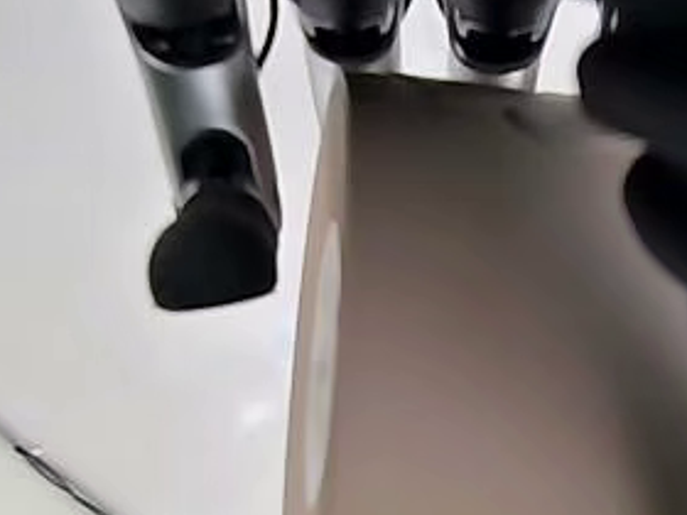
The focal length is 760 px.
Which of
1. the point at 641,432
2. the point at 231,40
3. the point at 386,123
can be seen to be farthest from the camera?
the point at 231,40

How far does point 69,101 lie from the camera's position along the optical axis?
738 millimetres

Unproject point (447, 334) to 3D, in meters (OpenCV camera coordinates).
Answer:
(0.012, 0.009, 0.088)

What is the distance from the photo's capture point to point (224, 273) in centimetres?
13.3

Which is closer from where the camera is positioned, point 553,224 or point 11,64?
point 553,224

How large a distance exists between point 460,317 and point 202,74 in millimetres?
68

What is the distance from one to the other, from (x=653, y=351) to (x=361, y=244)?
0.037m

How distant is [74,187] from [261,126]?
0.619 m

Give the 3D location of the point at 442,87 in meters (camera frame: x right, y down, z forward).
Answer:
(0.014, -0.023, 0.109)

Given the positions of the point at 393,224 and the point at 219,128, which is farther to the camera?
the point at 219,128

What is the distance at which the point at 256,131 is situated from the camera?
0.478 feet

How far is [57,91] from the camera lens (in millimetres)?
738

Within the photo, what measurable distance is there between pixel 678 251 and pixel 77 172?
2.355ft

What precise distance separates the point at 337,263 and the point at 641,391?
39 millimetres

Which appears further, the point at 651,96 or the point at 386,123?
the point at 386,123

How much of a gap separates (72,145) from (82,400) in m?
0.221

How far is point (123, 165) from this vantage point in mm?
738

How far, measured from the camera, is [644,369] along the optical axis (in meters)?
0.085

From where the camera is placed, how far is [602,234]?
0.092m

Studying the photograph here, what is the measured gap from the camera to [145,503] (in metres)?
0.698

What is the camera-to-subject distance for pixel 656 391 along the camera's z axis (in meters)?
0.085

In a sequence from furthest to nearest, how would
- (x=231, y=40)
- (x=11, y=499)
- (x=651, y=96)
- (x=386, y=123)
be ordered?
(x=11, y=499), (x=231, y=40), (x=386, y=123), (x=651, y=96)

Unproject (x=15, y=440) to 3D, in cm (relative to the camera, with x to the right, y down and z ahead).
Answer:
(-27.2, 15.7, 68.5)
